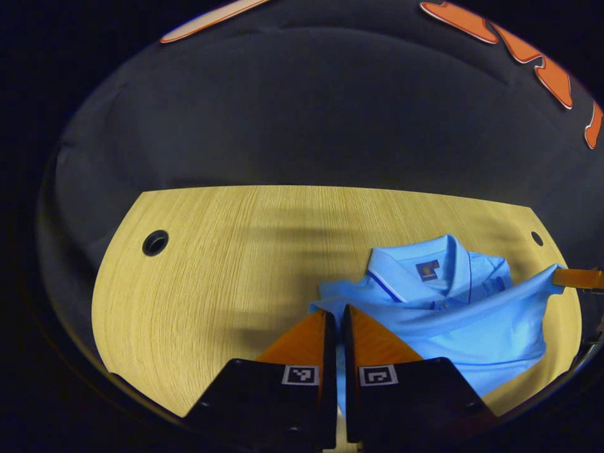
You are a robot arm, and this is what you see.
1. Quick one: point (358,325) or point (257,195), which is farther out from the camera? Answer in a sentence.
Seen from the camera, of point (257,195) and point (358,325) the further one is point (257,195).
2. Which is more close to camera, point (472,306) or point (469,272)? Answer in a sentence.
In the comparison between point (472,306) and point (469,272), the closer to the camera is point (472,306).
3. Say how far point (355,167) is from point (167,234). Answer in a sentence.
The distance separating point (355,167) and point (167,234) is roughly 357 mm.
